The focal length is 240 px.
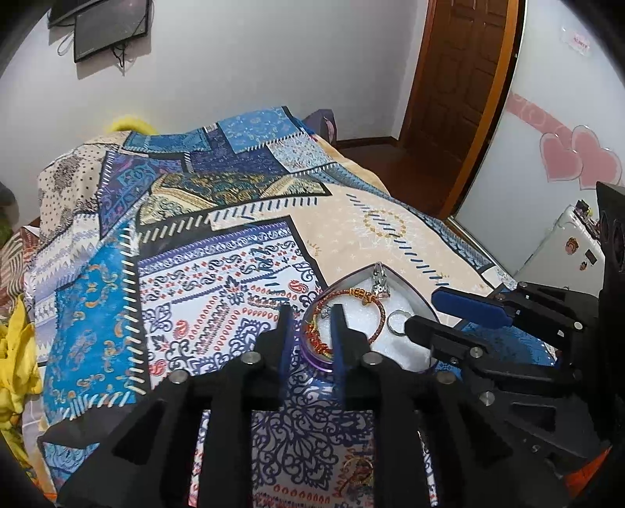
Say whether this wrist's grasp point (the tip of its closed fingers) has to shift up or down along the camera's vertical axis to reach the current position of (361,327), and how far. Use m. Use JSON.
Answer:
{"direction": "down", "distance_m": 0.022}

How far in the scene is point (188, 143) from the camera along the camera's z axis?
0.58 meters

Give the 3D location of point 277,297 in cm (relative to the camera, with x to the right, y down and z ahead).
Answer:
(-3.0, 3.9, 20.4)

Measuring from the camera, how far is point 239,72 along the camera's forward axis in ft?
3.28

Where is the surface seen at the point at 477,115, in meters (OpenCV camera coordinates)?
(1.161, -0.964, 1.190)

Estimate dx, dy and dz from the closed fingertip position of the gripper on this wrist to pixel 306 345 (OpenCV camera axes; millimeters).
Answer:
(-4, 25, 15)

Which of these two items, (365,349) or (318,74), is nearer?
(365,349)

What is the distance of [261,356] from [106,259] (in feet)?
0.74

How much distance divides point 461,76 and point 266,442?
2058 millimetres

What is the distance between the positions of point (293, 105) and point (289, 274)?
1476 mm

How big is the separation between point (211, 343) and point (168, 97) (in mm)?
1319

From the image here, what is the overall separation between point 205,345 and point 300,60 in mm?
1555

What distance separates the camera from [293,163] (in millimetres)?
540

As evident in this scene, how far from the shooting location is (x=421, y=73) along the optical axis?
1.41 metres

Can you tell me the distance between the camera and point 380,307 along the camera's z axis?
0.18 metres

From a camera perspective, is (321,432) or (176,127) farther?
(176,127)

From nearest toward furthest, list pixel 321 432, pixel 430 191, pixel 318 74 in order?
pixel 321 432, pixel 318 74, pixel 430 191

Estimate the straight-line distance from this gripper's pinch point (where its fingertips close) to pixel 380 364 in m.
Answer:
0.06

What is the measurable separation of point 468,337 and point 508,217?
45.75 inches

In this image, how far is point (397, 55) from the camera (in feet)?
4.42

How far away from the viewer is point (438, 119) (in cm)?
151.2

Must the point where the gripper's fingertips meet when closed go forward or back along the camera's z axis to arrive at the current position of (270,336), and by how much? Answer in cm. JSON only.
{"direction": "back", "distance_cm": 3.4}

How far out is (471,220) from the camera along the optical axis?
106.3cm

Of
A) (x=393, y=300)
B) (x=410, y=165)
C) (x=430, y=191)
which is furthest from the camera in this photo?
(x=410, y=165)

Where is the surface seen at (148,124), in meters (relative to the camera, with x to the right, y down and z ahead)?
(-0.875, -0.680, 0.920)

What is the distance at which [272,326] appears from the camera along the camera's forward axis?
182 millimetres

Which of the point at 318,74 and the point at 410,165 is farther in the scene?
the point at 410,165
